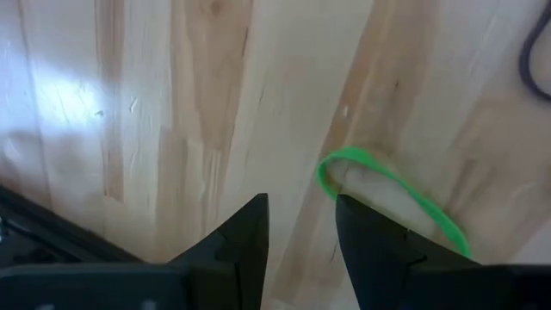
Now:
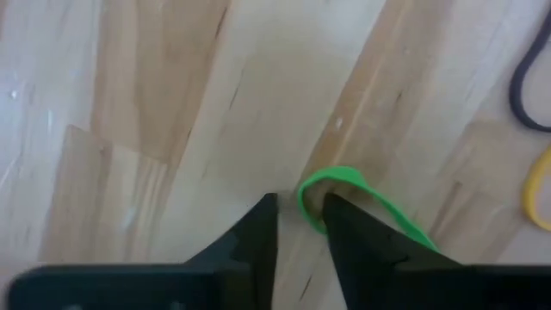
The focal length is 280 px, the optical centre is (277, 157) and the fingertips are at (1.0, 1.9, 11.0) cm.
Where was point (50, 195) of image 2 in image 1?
[156, 173]
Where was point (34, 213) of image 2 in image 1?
[149, 186]
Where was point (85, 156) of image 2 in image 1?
[172, 146]
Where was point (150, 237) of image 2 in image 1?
[216, 202]
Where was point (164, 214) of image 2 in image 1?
[225, 187]
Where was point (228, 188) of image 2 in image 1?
[264, 166]
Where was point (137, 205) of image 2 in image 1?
[206, 180]
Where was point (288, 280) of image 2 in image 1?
[318, 245]
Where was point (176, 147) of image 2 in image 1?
[225, 139]
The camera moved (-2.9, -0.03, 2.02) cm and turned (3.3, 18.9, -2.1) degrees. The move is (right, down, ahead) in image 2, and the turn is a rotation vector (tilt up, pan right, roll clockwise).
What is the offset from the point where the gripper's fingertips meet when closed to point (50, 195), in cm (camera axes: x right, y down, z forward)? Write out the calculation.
Match in image 1: (156, 173)
Lens distortion: small
Without the rotation = (156, 173) rotated by (-3.3, -18.9, 2.1) degrees = (20, 188)
Shift in x = 20 − 50 = -30 px
Pixels from centre = 20 − 277 = -257 px
Depth = (focal length × move right − pixels from centre × move ahead) / shift = (280 × (-2.9) − (-257) × 2.02) / (-30) = (-812 − (-519.14)) / (-30) = -292.86 / (-30) = 9.8 cm
Right of the camera ≈ -8.1 cm
Down from the camera ≈ 1.3 cm
From the fingertips = (right, down, depth) − fingertips = (-8.1, 1.3, 9.8) − (1.0, 1.9, 11.0) = (-9.1, -0.6, -1.2) cm
Would closing now pinch that exact spot? no
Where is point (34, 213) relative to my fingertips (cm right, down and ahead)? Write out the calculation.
Match in image 1: (149, 186)
Lens distortion: small, but the shift is too small to rely on once the turn is undone
Estimated depth ≈ 10.4 cm
Right of the camera ≈ -9.2 cm
Down from the camera ≈ 2.1 cm
From the fingertips = (right, down, depth) − fingertips = (-9.2, 2.1, 10.4) − (1.0, 1.9, 11.0) = (-10.2, 0.2, -0.6) cm
Would closing now pinch that exact spot? no
